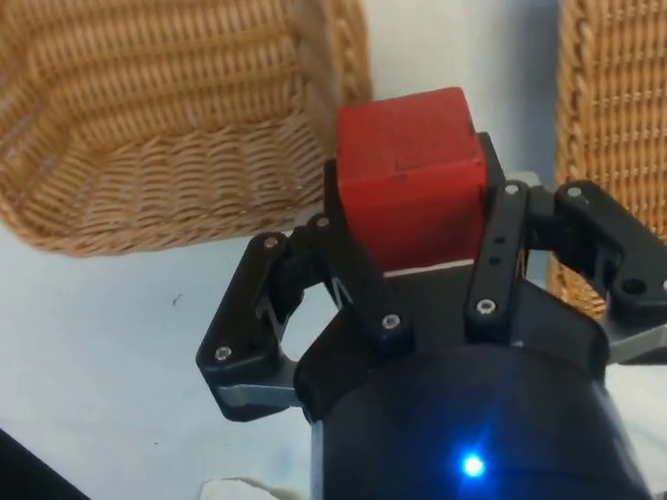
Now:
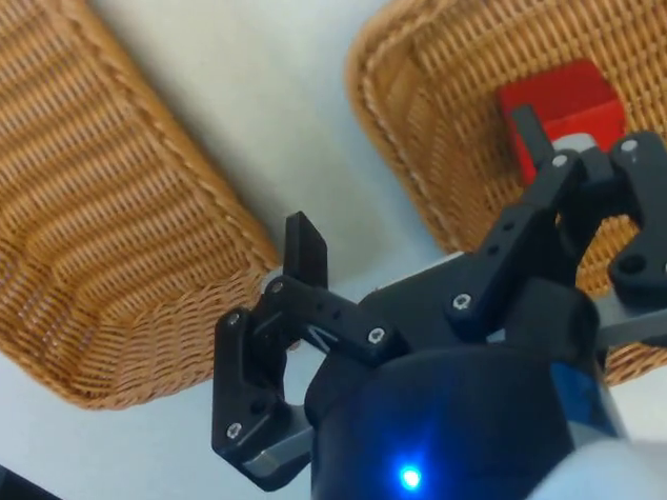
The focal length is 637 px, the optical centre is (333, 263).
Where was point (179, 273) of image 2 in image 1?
[198, 101]
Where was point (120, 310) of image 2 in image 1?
[102, 132]
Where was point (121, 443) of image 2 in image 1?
[28, 310]
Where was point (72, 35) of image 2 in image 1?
out of view
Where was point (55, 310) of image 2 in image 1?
[22, 107]
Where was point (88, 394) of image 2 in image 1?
[42, 228]
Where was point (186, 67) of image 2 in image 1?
out of view
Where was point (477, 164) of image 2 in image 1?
[598, 57]
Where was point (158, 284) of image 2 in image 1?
[164, 110]
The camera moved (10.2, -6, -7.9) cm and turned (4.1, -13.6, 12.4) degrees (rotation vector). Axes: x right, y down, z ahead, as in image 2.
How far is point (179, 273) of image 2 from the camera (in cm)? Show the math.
Same point in image 1: (198, 101)
Lens distortion: small
With the camera's turn undone = (198, 101) rotated by (-4.1, 13.6, -12.4) degrees = (326, 168)
Disparity in x = 326 - 179 = 147 px
Pixels from centre = 326 - 333 = -7 px
Depth = (focal length * move right - pixels from centre * move ahead) / disparity = (637 * 10.2 - (-7) * (-7.9)) / 147 = (6497.4 - 55.3) / 147 = 6442.1 / 147 = 43.8 cm
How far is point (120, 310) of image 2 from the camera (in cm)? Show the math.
Same point in image 1: (102, 132)
Lens distortion: small
With the camera's turn undone = (102, 132) rotated by (-4.1, 13.6, -12.4) degrees = (247, 218)
Disparity in x = 247 - 120 = 127 px
Pixels from centre = 247 - 333 = -86 px
Depth = (focal length * move right - pixels from centre * move ahead) / disparity = (637 * 10.2 - (-86) * (-7.9)) / 127 = (6497.4 - 679.4) / 127 = 5818 / 127 = 45.8 cm
